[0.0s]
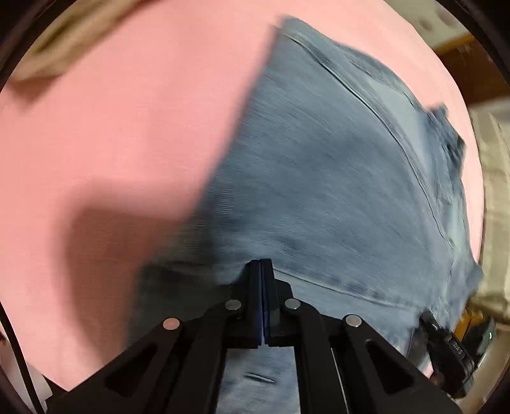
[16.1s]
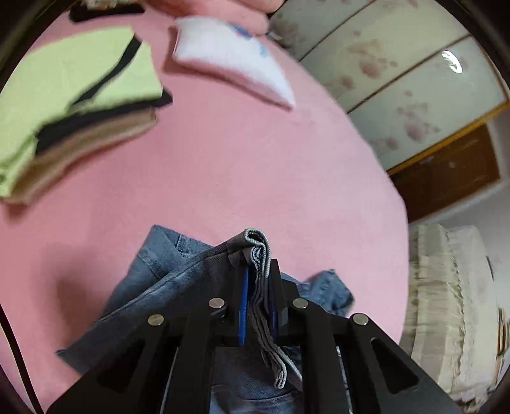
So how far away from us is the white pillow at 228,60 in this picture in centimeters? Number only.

37.7

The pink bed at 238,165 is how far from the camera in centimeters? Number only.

34.3

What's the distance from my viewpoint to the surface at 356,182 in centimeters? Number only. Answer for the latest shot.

63.2

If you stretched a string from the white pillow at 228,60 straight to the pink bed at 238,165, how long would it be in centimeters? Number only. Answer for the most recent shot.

30.6

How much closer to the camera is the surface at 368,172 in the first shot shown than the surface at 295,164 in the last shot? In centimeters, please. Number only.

30.0

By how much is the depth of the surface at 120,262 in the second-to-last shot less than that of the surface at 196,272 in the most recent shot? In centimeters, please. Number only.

8.9

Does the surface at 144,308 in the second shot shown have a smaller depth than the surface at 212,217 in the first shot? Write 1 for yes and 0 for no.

0

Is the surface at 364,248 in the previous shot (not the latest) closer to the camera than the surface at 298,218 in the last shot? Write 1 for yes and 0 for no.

1

